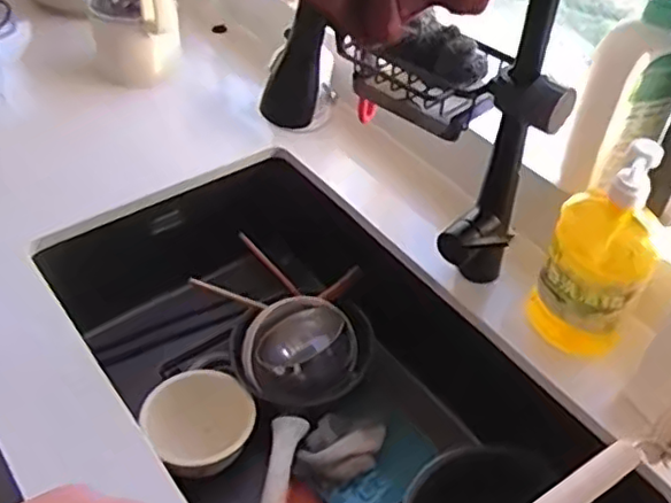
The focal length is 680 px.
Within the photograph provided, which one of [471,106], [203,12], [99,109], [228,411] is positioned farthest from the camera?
[203,12]

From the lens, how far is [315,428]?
0.846 m

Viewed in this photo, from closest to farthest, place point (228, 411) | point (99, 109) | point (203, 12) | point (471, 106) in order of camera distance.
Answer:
point (471, 106), point (228, 411), point (99, 109), point (203, 12)

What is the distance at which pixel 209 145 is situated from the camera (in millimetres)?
1133

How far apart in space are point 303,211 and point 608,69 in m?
0.509

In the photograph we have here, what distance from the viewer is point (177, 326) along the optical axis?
101.2cm

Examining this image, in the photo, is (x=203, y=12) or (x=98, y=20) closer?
(x=98, y=20)

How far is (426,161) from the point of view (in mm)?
1171

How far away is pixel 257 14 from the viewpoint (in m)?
1.199

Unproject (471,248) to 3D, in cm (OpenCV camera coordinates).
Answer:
(14.5, -0.3, 72.0)

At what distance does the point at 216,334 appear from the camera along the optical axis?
100.7cm

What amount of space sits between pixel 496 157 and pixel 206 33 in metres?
0.724

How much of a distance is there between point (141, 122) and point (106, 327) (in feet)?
1.055

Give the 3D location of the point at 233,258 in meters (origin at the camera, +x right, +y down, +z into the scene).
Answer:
(-0.157, 0.011, 1.072)

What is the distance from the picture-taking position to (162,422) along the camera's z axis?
32.14 inches

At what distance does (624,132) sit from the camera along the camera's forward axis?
2.274ft

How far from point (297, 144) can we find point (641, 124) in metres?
0.536

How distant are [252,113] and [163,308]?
0.341 meters

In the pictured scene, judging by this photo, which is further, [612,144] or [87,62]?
[87,62]

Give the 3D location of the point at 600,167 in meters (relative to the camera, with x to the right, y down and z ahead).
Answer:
(0.285, -0.091, 0.719)

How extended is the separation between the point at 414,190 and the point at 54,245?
603mm

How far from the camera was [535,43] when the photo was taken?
2.013 feet
